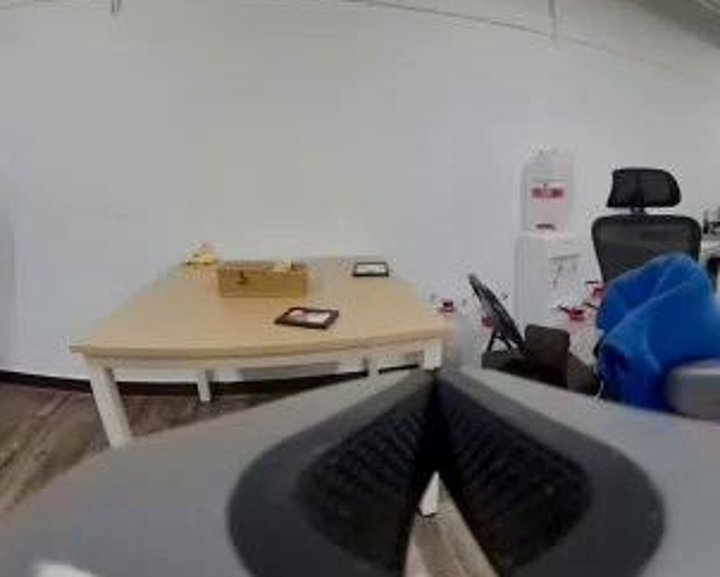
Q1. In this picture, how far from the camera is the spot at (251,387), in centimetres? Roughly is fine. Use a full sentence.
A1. From the viewpoint of this photo, the spot at (251,387) is 200 centimetres away.

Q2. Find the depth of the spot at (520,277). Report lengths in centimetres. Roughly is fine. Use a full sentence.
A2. From where the picture was taken, the spot at (520,277) is about 208 centimetres away.

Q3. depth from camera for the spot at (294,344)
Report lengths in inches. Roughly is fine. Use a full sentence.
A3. From the viewpoint of this photo, the spot at (294,344) is 36 inches away.

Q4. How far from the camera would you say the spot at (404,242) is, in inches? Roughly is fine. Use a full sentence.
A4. The spot at (404,242) has a depth from the camera of 76 inches.

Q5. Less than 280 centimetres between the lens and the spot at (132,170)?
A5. yes

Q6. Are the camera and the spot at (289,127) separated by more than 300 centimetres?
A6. no

